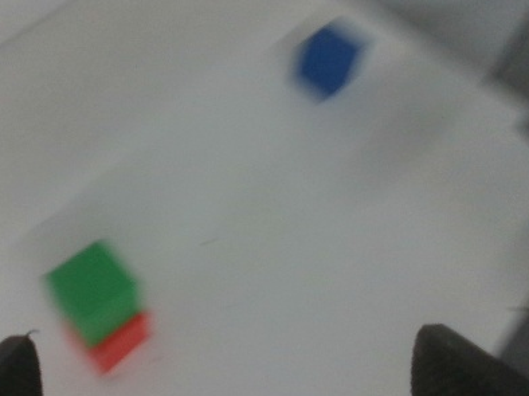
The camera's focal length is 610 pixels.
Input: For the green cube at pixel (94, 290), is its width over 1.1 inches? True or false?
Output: true
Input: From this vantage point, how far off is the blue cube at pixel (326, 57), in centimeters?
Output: 63.8 centimeters
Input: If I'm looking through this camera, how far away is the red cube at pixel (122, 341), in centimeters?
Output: 48.2 centimeters
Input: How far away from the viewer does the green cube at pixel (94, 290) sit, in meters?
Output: 0.428 meters
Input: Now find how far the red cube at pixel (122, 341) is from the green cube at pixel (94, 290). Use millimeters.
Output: 72 millimeters
